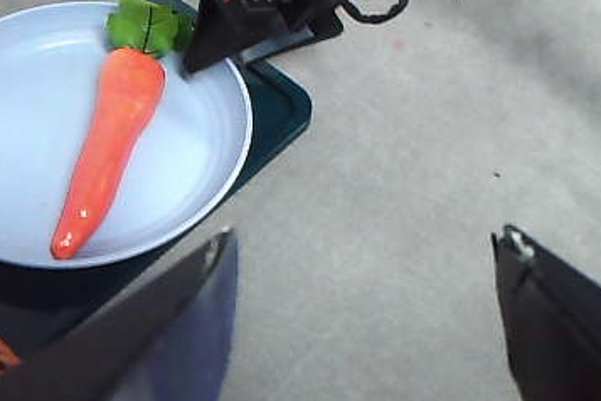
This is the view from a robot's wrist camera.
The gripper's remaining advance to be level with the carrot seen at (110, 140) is 320 mm.
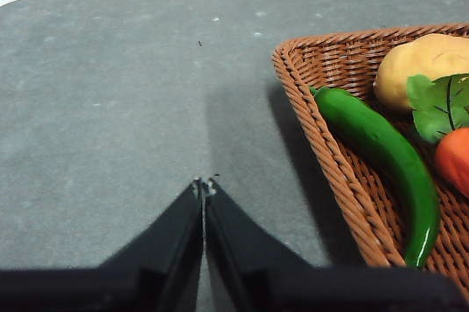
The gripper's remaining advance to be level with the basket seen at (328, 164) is 84 mm.
